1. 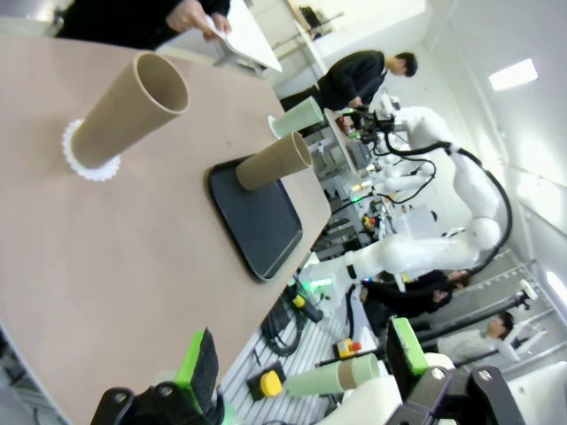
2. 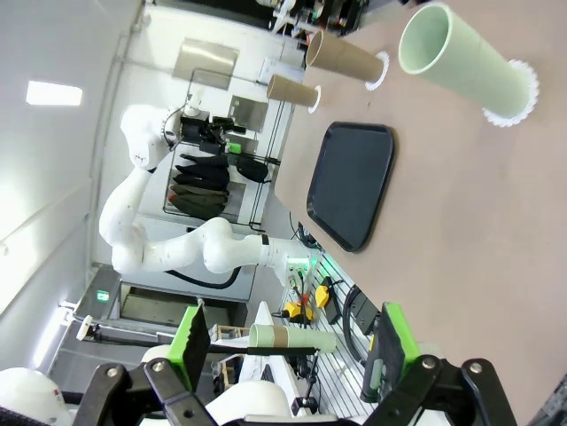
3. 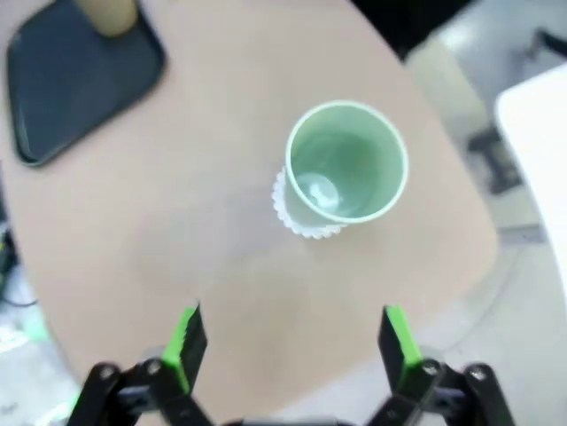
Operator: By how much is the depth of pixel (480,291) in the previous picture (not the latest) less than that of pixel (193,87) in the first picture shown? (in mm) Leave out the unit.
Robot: 351
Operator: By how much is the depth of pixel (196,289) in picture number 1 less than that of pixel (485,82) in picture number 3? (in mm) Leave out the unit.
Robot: 928
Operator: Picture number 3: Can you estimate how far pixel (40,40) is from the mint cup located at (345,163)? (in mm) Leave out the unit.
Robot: 552
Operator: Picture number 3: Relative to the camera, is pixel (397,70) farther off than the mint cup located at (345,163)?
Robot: yes
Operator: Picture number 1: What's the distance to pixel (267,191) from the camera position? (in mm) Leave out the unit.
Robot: 833
